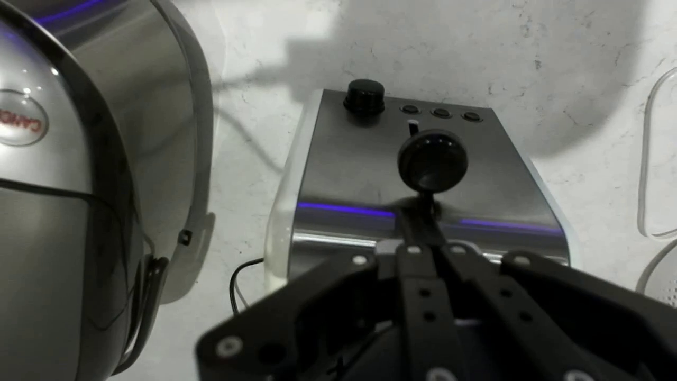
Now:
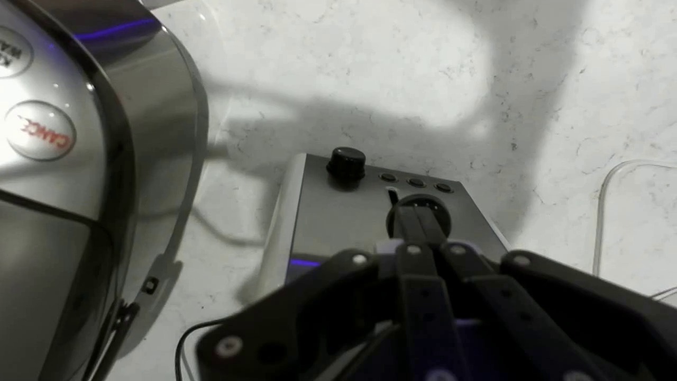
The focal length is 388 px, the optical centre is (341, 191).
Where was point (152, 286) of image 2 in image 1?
[187, 237]
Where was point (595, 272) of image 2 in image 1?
[641, 196]
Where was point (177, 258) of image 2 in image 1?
[209, 210]
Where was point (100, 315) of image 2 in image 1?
[124, 273]
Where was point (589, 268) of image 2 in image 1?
[634, 190]
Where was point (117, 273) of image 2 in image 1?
[130, 236]
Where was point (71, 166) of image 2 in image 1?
[52, 148]
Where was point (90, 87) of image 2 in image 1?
[55, 72]
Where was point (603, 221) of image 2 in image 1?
[651, 137]
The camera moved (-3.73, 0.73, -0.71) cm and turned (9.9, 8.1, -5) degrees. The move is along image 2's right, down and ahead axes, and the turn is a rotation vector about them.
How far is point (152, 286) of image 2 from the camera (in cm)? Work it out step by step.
In image 1: (187, 237)
Lens distortion: small
Corrected for the turn = (187, 237) rotated by (-9.9, -8.1, 5) degrees = (105, 295)
Parallax in x = 105 - 152 = -47 px
Pixels from centre = 105 - 341 = -236 px
Depth = (focal length * move right - pixels from centre * move ahead) / parallax = (388 * (-3.73) - (-236) * (-0.71)) / (-47) = (-1447.24 - 167.56) / (-47) = -1614.8 / (-47) = 34.4 cm
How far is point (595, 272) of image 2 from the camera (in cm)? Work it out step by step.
In image 1: (641, 196)
Lens distortion: small
Corrected for the turn = (641, 196) rotated by (-9.9, -8.1, 5) degrees = (563, 283)
Parallax in x = 563 - 595 = -32 px
Pixels from centre = 563 - 341 = 222 px
Depth = (focal length * move right - pixels from centre * move ahead) / parallax = (388 * (-3.73) - 222 * (-0.71)) / (-32) = (-1447.24 - (-157.62)) / (-32) = -1289.62 / (-32) = 40.3 cm
